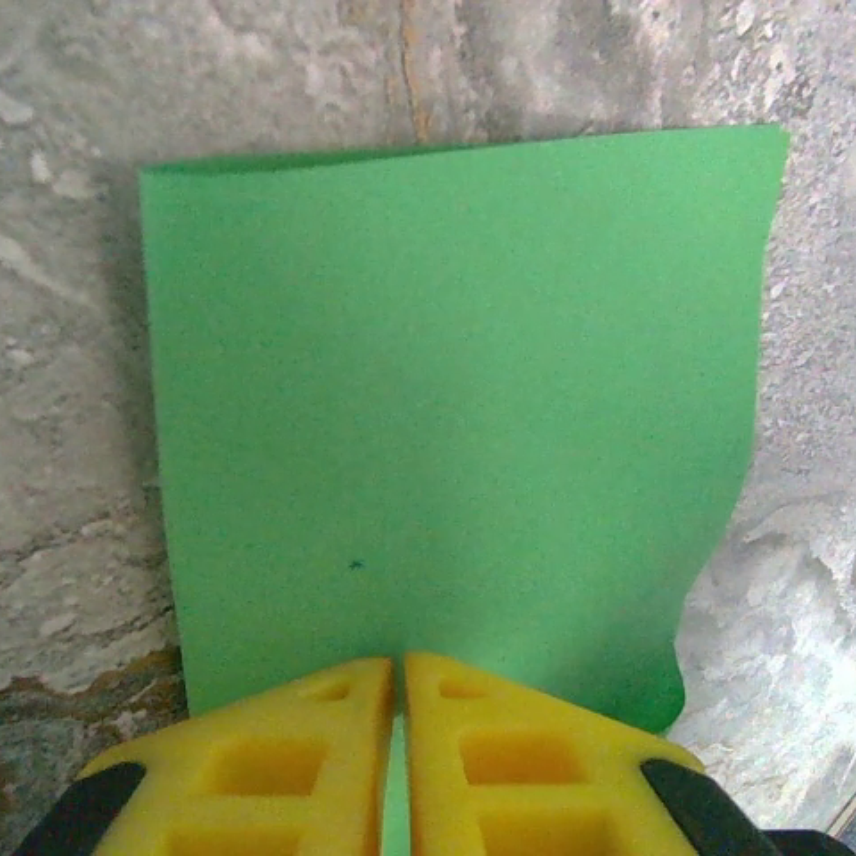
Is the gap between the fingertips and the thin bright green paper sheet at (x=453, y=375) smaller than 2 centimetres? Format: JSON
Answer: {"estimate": false}
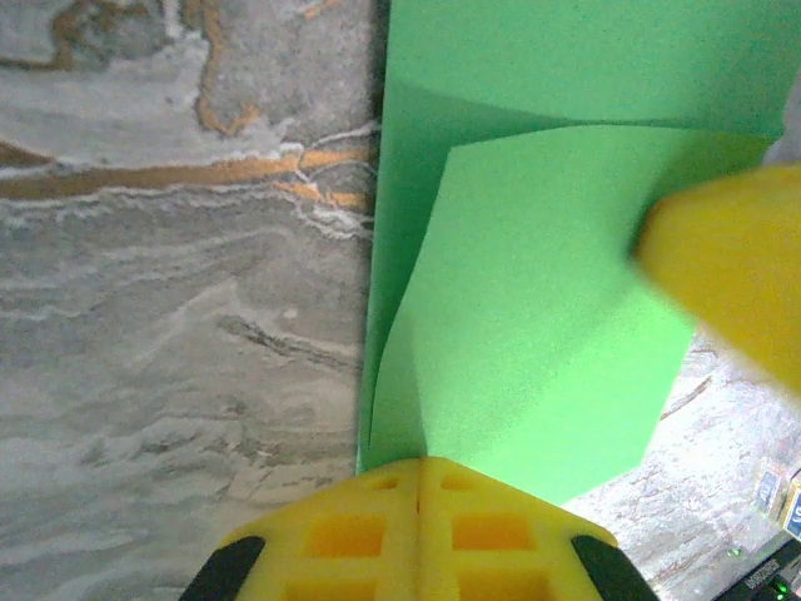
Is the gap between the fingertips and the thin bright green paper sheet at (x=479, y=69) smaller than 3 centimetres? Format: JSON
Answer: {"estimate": false}
